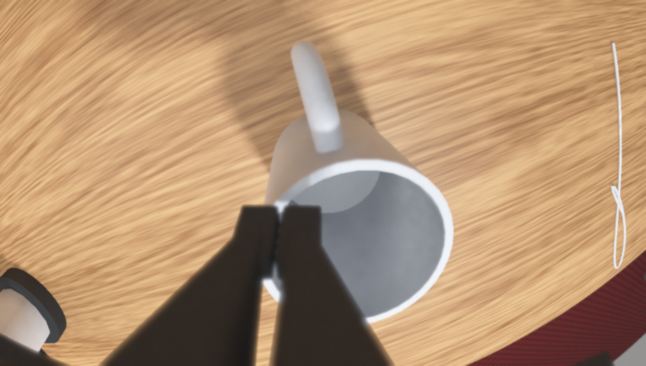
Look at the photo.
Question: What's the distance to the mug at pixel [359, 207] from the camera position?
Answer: 18.9 centimetres

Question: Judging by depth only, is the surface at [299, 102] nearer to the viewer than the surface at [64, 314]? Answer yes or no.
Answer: Yes

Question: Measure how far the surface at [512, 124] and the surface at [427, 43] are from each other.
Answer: 8.3 centimetres

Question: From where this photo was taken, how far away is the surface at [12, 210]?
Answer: 17.4 centimetres

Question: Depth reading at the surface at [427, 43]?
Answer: 16.3 centimetres

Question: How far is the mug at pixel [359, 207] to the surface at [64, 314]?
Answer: 30.5 centimetres

